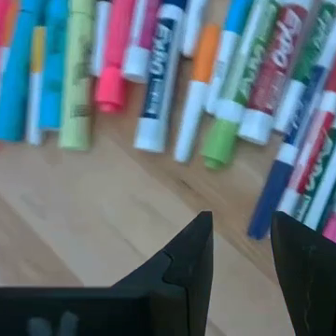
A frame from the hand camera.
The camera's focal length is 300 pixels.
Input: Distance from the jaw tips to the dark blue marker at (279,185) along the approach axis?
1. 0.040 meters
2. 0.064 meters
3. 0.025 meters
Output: 2. 0.064 meters
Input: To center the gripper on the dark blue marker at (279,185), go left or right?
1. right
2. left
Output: 1. right
